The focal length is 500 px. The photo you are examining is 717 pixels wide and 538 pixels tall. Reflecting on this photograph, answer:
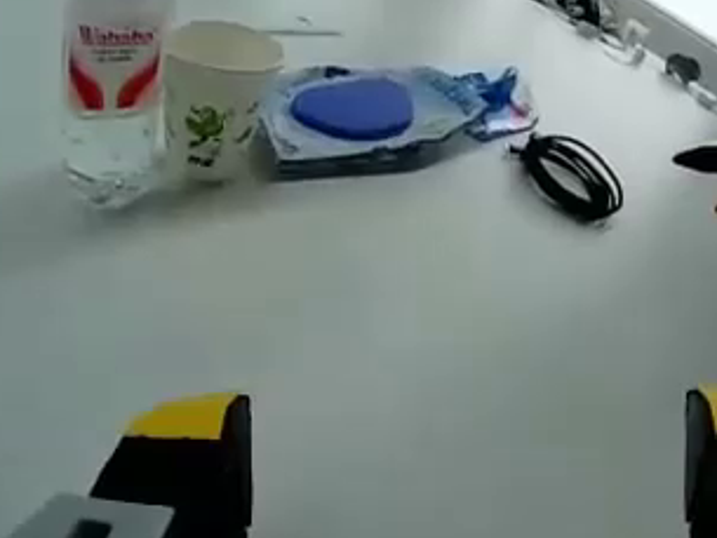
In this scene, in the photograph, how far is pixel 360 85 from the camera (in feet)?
1.334

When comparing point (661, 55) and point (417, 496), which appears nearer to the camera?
point (417, 496)

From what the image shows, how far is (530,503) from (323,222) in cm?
19.7

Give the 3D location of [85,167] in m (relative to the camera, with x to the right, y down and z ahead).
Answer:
(-0.147, -0.045, 0.230)

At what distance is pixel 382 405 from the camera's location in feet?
0.745

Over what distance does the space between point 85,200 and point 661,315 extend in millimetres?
406

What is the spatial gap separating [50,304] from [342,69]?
0.329 m

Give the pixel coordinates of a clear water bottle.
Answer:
(121, 45)

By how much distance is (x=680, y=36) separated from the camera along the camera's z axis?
1.750 m

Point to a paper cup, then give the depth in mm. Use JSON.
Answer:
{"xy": [219, 102], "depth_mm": 250}

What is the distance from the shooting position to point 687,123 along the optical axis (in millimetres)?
851

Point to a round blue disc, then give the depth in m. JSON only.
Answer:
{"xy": [367, 118], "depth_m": 0.375}

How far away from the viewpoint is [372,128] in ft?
1.200

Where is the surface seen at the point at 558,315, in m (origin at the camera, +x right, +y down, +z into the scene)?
(0.128, 0.033, 0.304)

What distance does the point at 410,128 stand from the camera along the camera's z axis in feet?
1.278

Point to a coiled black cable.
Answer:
(574, 177)

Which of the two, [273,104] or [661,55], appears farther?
[661,55]

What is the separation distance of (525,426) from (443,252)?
0.127m

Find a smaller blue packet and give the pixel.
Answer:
(494, 102)

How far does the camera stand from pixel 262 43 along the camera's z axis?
0.277 m

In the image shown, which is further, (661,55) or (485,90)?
(661,55)

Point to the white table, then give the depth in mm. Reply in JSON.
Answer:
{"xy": [410, 374], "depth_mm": 243}

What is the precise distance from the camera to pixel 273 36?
18.81 inches
